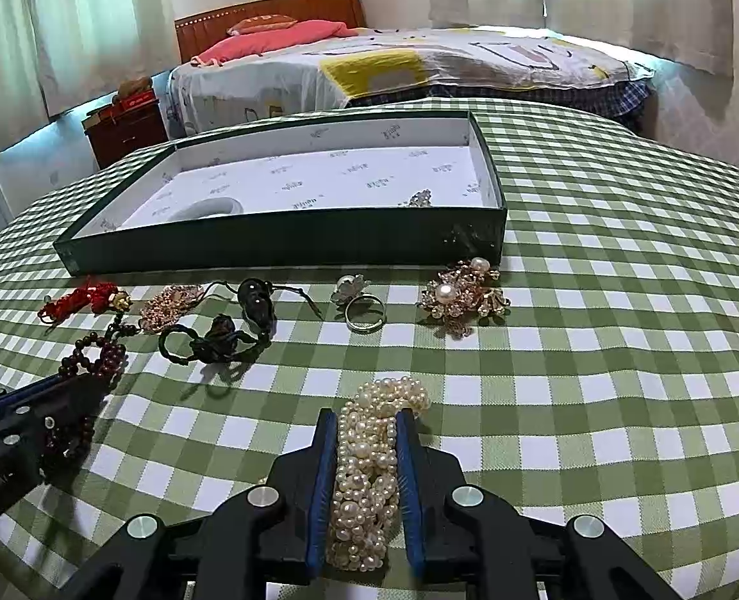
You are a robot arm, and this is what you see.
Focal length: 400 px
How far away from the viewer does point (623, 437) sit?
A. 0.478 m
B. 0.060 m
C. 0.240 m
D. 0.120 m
D
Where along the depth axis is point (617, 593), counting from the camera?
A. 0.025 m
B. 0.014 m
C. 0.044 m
C
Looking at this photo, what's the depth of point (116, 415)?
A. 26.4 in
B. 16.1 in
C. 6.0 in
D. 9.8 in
C
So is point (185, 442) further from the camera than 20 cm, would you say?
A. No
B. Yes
A
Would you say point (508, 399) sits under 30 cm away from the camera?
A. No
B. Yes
B
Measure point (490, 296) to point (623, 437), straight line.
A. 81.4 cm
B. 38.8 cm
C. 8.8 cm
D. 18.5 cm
C
